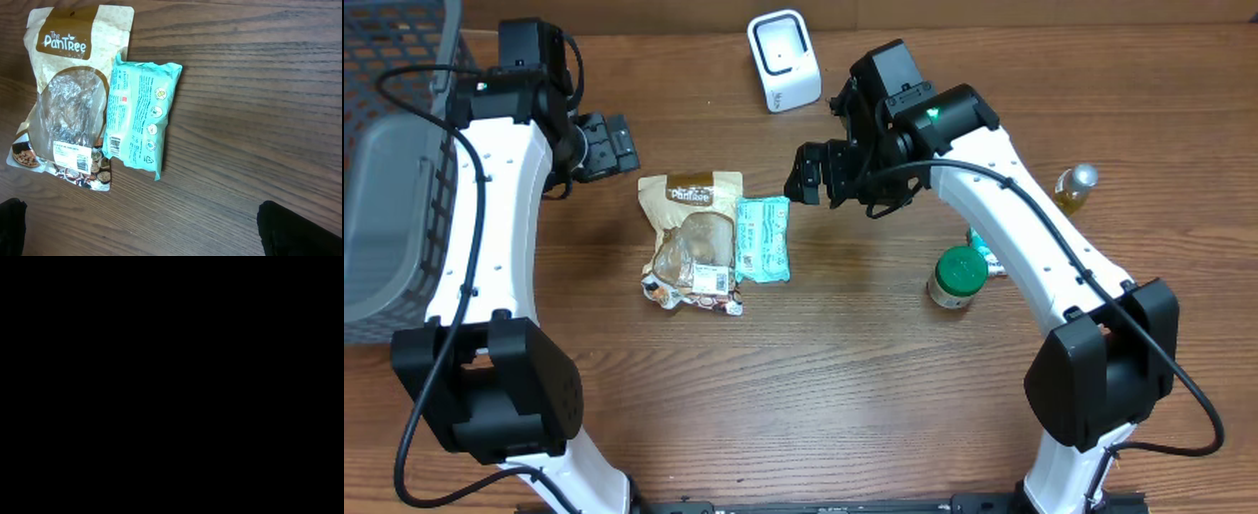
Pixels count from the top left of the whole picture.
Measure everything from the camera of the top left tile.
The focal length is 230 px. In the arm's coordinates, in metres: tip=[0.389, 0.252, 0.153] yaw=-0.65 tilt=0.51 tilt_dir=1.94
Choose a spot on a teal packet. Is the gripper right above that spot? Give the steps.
Teal packet: pixel (139, 117)
Going straight down, the gripper lands at: (215, 137)
Offset right in the picture ~ -0.075 m
Offset up in the picture ~ 0.018 m
Picture right, in the arm's axes = (cos(yaw), sin(yaw)) = (cos(-0.65), sin(-0.65)) = (0.796, -0.605)
Picture up, in the arm's axes = (-sin(yaw), cos(yaw)) = (0.605, 0.796)
Move = offset right * picture right + offset up * picture up = -0.075 * (0.796, -0.605) + 0.018 * (0.605, 0.796) = (-0.049, 0.060) m
New position = tip + move = (0.389, 0.252) + (-0.049, 0.060) = (0.340, 0.312) m
Length of the move = sqrt((-0.049)**2 + 0.060**2) = 0.077 m
Lined up (within 0.02 m)? 0.077 >= 0.02, so no
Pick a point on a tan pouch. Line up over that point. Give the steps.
Tan pouch: pixel (72, 93)
Going straight down, the gripper lands at: (215, 137)
Offset right in the picture ~ -0.166 m
Offset up in the picture ~ 0.042 m
Picture right, in the arm's axes = (cos(yaw), sin(yaw)) = (cos(-0.65), sin(-0.65)) = (0.796, -0.605)
Picture up, in the arm's axes = (-sin(yaw), cos(yaw)) = (0.605, 0.796)
Move = offset right * picture right + offset up * picture up = -0.166 * (0.796, -0.605) + 0.042 * (0.605, 0.796) = (-0.107, 0.134) m
New position = tip + move = (0.389, 0.252) + (-0.107, 0.134) = (0.282, 0.386) m
Length of the move = sqrt((-0.107)**2 + 0.134**2) = 0.171 m
Lined up already (within 0.02 m)? 0.171 >= 0.02, so no
